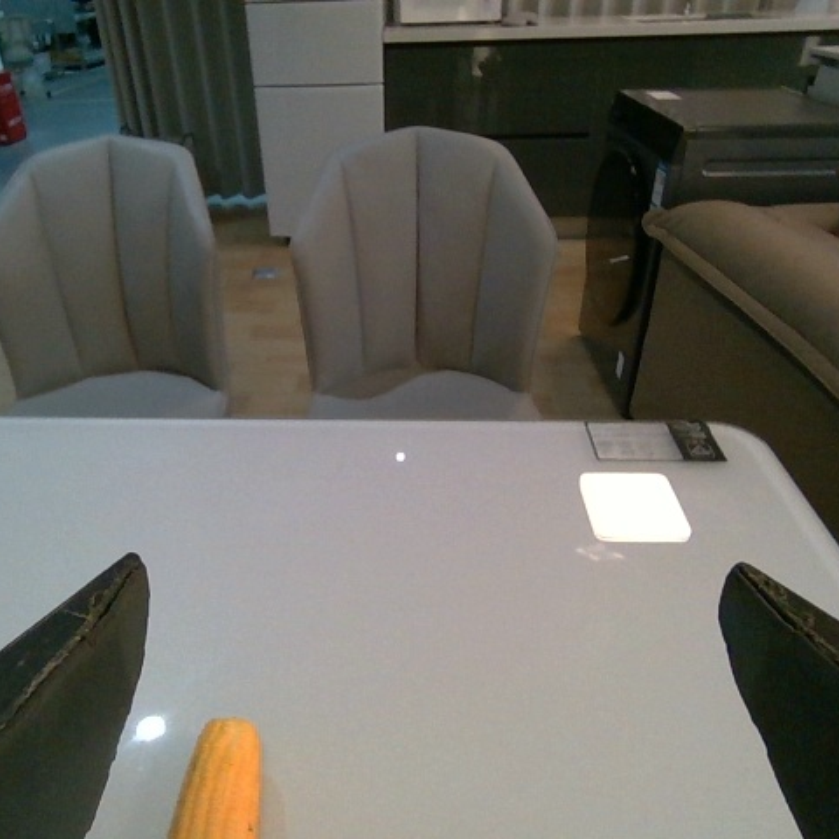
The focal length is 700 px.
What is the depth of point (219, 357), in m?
1.216
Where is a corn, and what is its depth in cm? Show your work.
Position in the image: (219, 799)
Endpoints: (186, 778), (259, 778)
Apparent size = 259 - 186 = 73 px
Actual size ≈ 4.0 cm
Depth = focal length × actual size / apparent size = 700 × 4.0 / 73 = 38.4 cm
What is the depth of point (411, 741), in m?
0.458
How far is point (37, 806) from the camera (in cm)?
7.3
